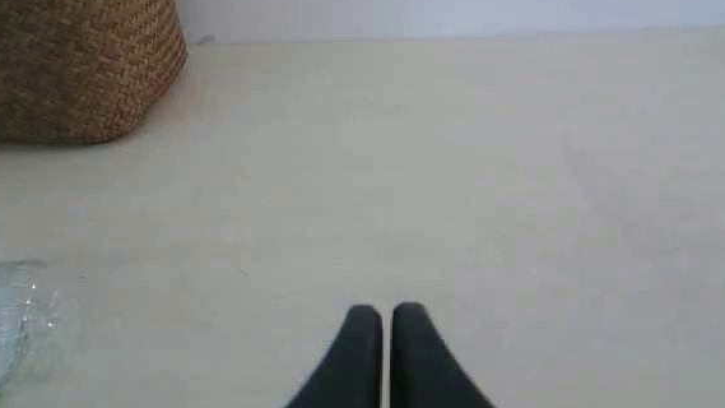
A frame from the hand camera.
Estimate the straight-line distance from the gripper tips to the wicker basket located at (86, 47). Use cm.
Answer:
44.6cm.
